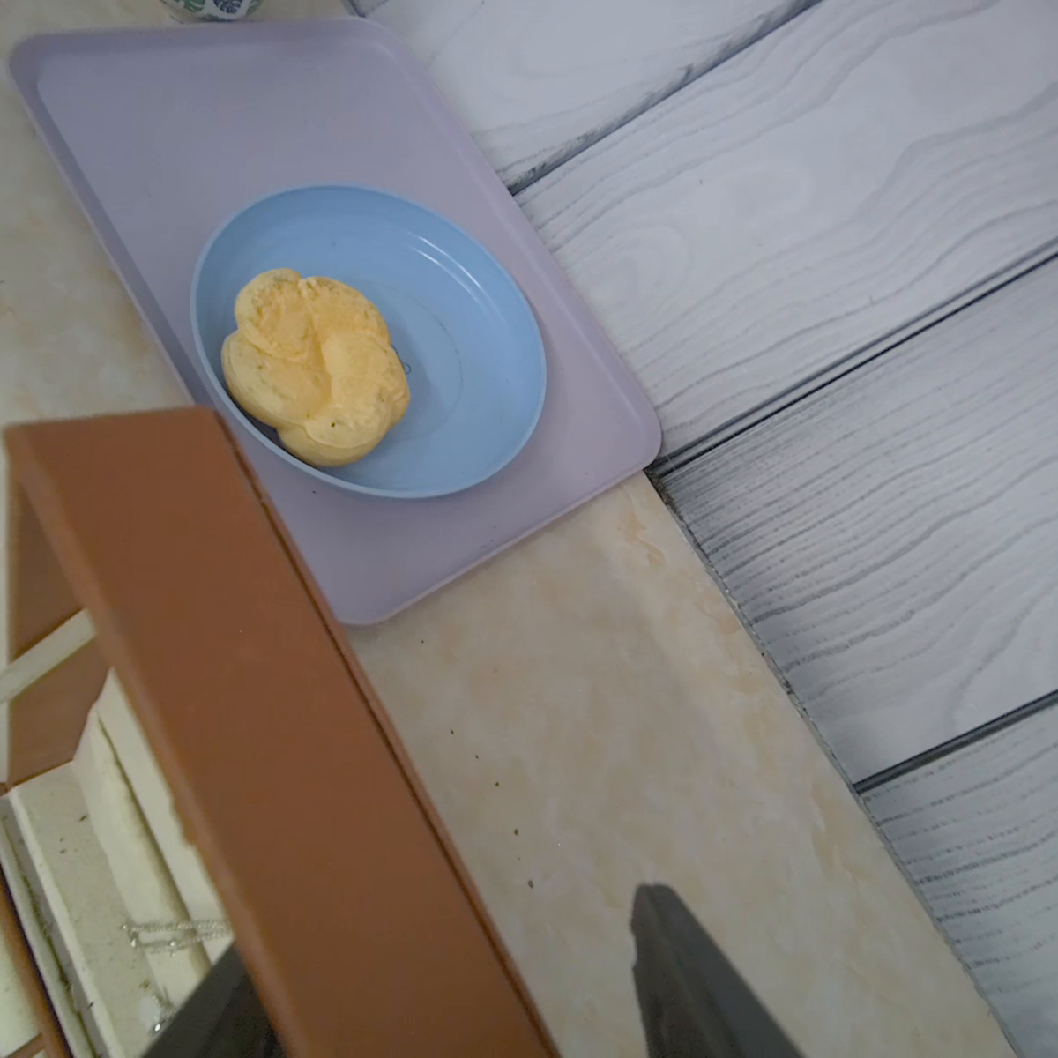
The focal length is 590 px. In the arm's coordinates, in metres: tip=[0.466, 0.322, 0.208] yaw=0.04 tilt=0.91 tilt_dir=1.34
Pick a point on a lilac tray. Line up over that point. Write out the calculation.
Lilac tray: pixel (140, 110)
Going straight down, the gripper lands at: (322, 858)
Error right in the image ≈ -0.147 m
Error up in the image ≈ 0.380 m
Image right, in the arm's axes = (cos(yaw), sin(yaw)) = (cos(0.04), sin(0.04)) = (0.999, 0.040)
Image up, in the arm's axes = (-sin(yaw), cos(yaw)) = (-0.040, 0.999)
Move = error right × image right + error up × image up = -0.147 × (0.999, 0.040) + 0.380 × (-0.040, 0.999) = (-0.162, 0.374) m
Target = tip + move = (0.466, 0.322) + (-0.162, 0.374) = (0.304, 0.696) m
Length of the move = √((-0.162)² + 0.374²) = 0.408 m
Lined up before the move (within 0.02 m)? 0.408 ≥ 0.02, so no
